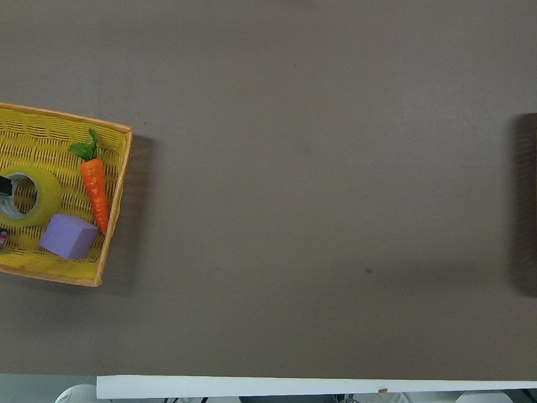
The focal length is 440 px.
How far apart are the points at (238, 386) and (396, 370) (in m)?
0.30
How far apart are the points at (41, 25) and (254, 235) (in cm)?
60.0
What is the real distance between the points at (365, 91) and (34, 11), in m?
0.68
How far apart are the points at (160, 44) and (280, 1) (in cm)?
25.6
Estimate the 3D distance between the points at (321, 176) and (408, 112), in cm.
21.4
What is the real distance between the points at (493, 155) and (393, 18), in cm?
33.6
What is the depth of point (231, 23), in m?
0.88
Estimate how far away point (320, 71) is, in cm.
87.2
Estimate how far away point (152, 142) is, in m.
0.85
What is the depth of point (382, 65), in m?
0.88
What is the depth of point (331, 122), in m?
0.86
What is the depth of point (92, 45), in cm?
87.5
